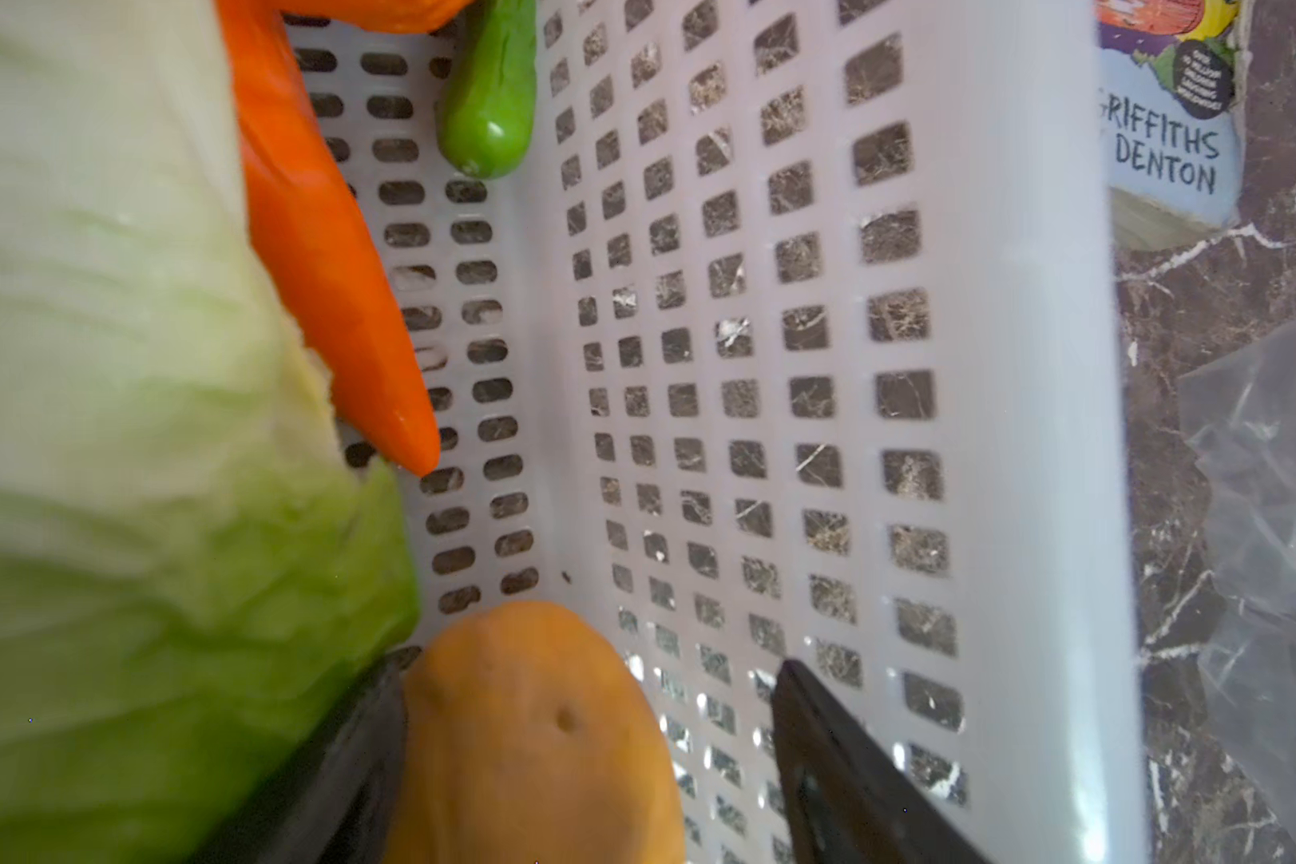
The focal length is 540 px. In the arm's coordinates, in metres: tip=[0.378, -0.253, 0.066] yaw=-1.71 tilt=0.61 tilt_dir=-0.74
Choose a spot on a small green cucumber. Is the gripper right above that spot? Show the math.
Small green cucumber: at (493, 88)
Where the gripper would land: (502, 592)
Error right in the image ≈ -0.008 m
Error up in the image ≈ 0.116 m
Image right, in the arm's axes = (cos(yaw), sin(yaw)) = (cos(-1.71), sin(-1.71)) = (-0.139, -0.990)
Image up, in the arm's axes = (-sin(yaw), cos(yaw)) = (0.990, -0.139)
Move = error right × image right + error up × image up = -0.008 × (-0.139, -0.990) + 0.116 × (0.990, -0.139) = (0.116, -0.008) m
Target = tip + move = (0.378, -0.253) + (0.116, -0.008) = (0.494, -0.261) m
Distance to move = √(0.116² + (-0.008)²) = 0.116 m
Lined up (within 0.02 m)? 0.116 ≥ 0.02, so no
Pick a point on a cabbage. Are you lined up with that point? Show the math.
Cabbage: at (45, 322)
Where the gripper would land: (502, 592)
Error right in the image ≈ -0.064 m
Error up in the image ≈ 0.055 m
Image right, in the arm's axes = (cos(yaw), sin(yaw)) = (cos(-1.71), sin(-1.71)) = (-0.139, -0.990)
Image up, in the arm's axes = (-sin(yaw), cos(yaw)) = (0.990, -0.139)
Move = error right × image right + error up × image up = -0.064 × (-0.139, -0.990) + 0.055 × (0.990, -0.139) = (0.063, 0.056) m
Target = tip + move = (0.378, -0.253) + (0.063, 0.056) = (0.441, -0.197) m
Distance to move = √(0.063² + 0.056²) = 0.084 m
Lined up (within 0.02 m)? 0.084 ≥ 0.02, so no
